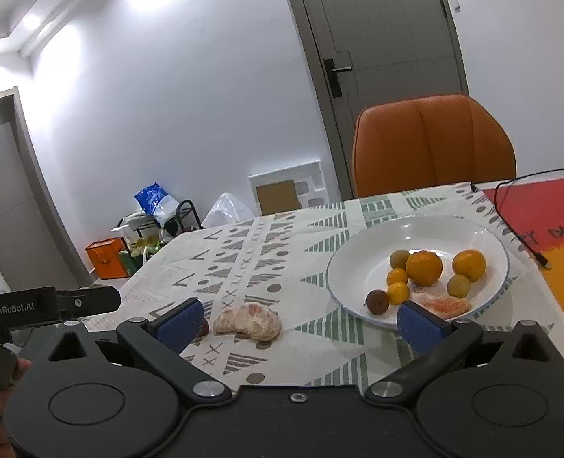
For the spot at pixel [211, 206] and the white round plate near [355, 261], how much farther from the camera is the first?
That's about 5.6 ft.
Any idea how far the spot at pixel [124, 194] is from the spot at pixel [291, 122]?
It's about 4.7 ft.
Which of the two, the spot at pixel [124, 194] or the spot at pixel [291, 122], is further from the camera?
the spot at pixel [124, 194]
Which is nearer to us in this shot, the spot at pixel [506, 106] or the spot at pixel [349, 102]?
That would be the spot at pixel [506, 106].
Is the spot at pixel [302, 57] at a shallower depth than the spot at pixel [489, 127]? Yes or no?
No.
